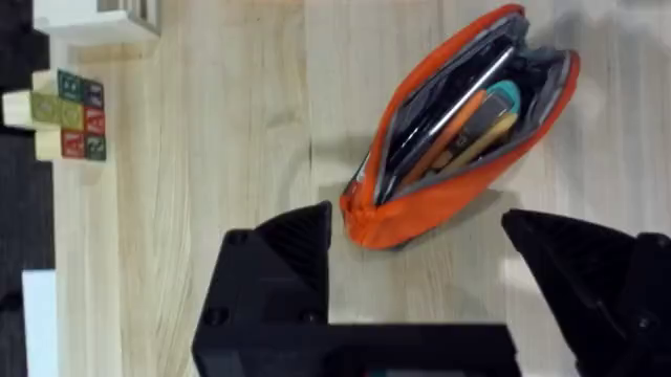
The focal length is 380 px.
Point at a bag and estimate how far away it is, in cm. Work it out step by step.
Pixel: (402, 197)
Edges: (403, 80), (494, 179)
Apparent size = √((494 - 403)² + (179 - 80)²) = 134 px
True size ≈ 9.9 cm
Distance from the camera = focal length · true size / apparent size = 380 · 9.9 / 134 = 28.1 cm
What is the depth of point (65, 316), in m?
0.450
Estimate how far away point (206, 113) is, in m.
0.414
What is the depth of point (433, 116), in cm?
32.5
